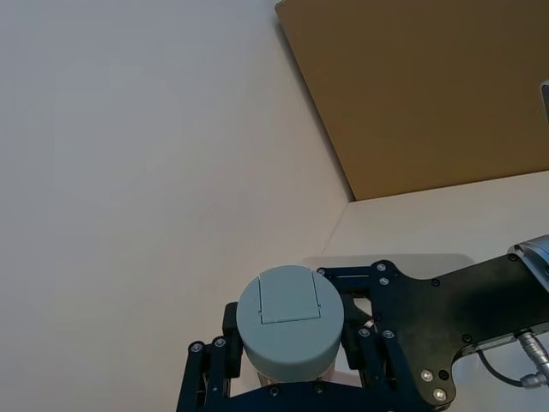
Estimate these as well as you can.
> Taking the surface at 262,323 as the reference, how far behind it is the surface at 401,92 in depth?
About 54.9 cm
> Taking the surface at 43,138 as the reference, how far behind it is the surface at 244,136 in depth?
About 26.0 cm
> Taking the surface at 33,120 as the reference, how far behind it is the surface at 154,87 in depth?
About 12.1 cm
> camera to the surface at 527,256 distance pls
About 20.6 cm
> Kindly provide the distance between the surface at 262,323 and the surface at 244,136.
About 49.8 cm
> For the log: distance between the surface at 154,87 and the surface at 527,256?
About 47.5 cm
